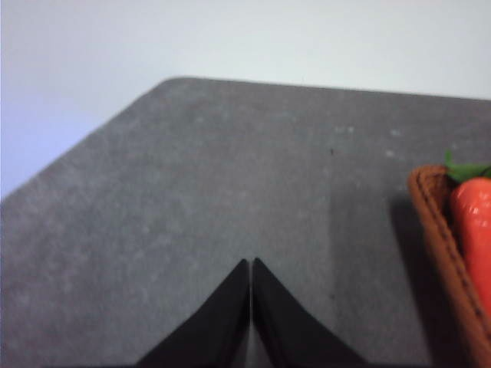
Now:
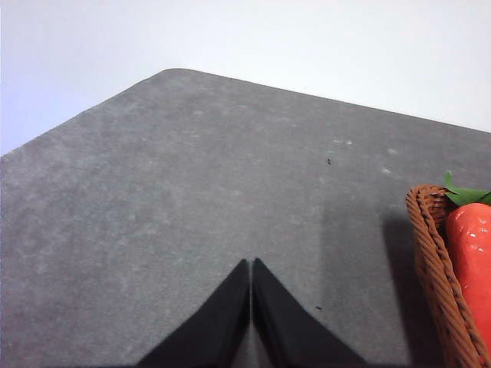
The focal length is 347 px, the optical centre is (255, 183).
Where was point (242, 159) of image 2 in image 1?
[246, 160]
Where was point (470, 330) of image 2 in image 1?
[475, 305]
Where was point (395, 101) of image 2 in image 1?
[394, 81]
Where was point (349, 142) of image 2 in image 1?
[351, 130]
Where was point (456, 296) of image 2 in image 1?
[460, 273]
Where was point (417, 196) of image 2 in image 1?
[418, 179]
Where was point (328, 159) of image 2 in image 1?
[331, 149]
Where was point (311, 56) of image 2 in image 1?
[304, 48]
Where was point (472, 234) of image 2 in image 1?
[475, 210]
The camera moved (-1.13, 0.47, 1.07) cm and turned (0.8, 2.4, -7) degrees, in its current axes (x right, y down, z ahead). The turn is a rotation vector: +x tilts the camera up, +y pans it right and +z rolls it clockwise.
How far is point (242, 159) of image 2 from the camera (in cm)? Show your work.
Same point in image 1: (246, 160)
Lens distortion: small
With the camera's turn undone = (246, 160) rotated by (-0.8, -2.4, 7) degrees = (234, 163)
Shift in x = 234 − 242 = -8 px, too small to triangulate
Estimated depth ≈ 45.3 cm
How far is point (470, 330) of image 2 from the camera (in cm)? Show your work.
Same point in image 1: (475, 305)
Lens distortion: small
With the camera's turn undone = (475, 305) rotated by (-0.8, -2.4, 7) degrees = (440, 332)
Shift in x = 440 − 470 = -30 px
Pixels from centre = 440 − 255 = 185 px
Depth = (focal length × move right − pixels from centre × move ahead) / shift = (347 × (-1.13) − 185 × 1.07) / (-30) = (-392.11 − 197.95) / (-30) = -590.06 / (-30) = 19.7 cm
